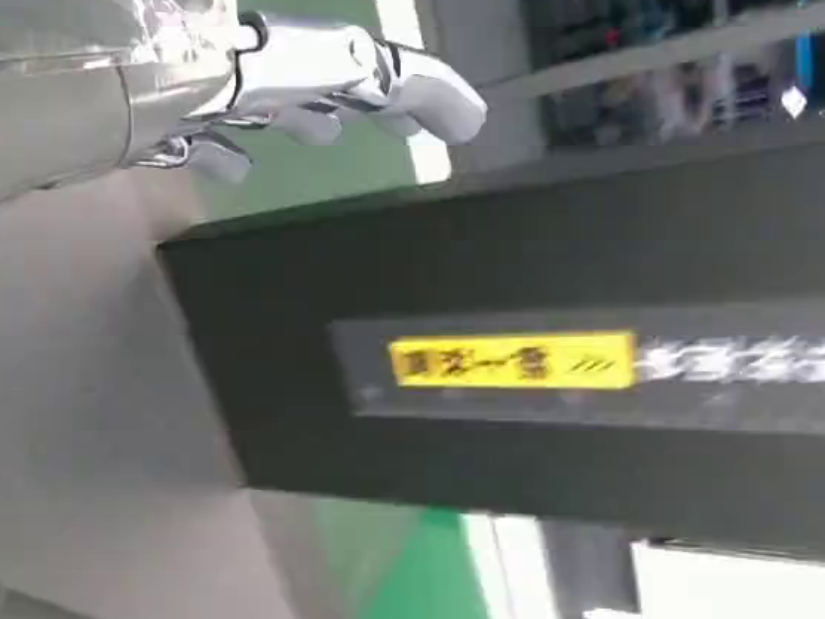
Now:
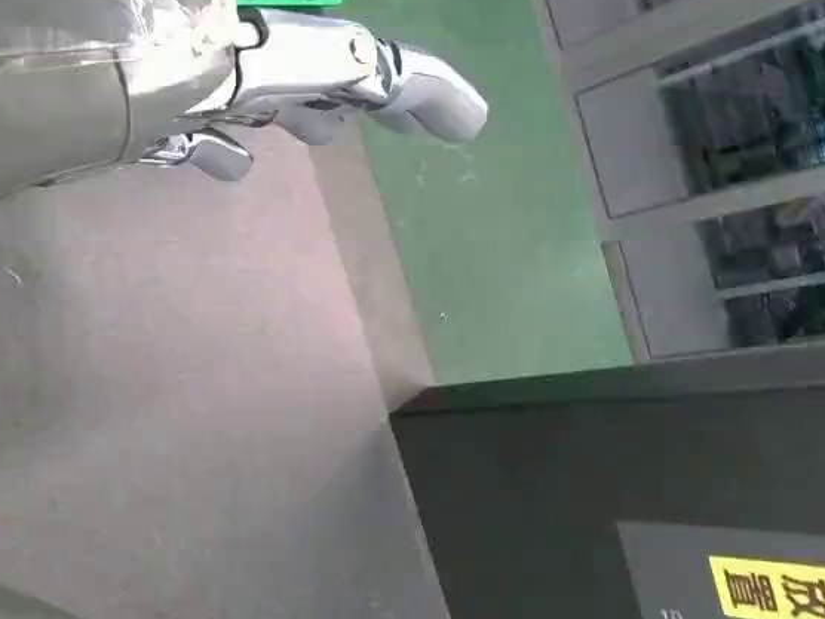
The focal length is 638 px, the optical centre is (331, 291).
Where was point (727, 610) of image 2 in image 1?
[401, 381]
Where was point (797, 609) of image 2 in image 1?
[443, 373]
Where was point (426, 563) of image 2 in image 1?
[194, 374]
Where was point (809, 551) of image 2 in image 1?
[451, 328]
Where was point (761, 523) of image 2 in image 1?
[422, 311]
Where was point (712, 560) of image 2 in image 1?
[393, 345]
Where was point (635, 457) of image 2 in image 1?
[339, 267]
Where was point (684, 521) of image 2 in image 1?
[373, 315]
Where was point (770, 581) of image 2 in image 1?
[427, 355]
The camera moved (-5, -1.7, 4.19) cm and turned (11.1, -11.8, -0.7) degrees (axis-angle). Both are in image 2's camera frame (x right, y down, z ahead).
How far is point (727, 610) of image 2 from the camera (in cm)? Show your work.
Match in image 1: (401, 381)
Lens distortion: small
With the camera's turn undone = (401, 381) rotated by (-11.1, 11.8, 0.7) degrees = (545, 522)
Shift in x = 545 - 727 = -182 px
Pixels from centre = 545 - 331 = 214 px
Depth = (focal length * move right - pixels from centre * move ahead) / shift = (638 * (-5) - 214 * 4.19) / (-182) = (-3190 - 896.66) / (-182) = -4086.66 / (-182) = 22.5 cm
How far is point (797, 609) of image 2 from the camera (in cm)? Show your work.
Match in image 1: (443, 373)
Lens distortion: small
With the camera's turn undone = (443, 373) rotated by (-11.1, 11.8, 0.7) degrees = (593, 516)
Shift in x = 593 - 797 = -204 px
Pixels from centre = 593 - 331 = 262 px
Depth = (focal length * move right - pixels from centre * move ahead) / shift = (638 * (-5) - 262 * 4.19) / (-204) = (-3190 - 1097.78) / (-204) = -4287.78 / (-204) = 21.0 cm
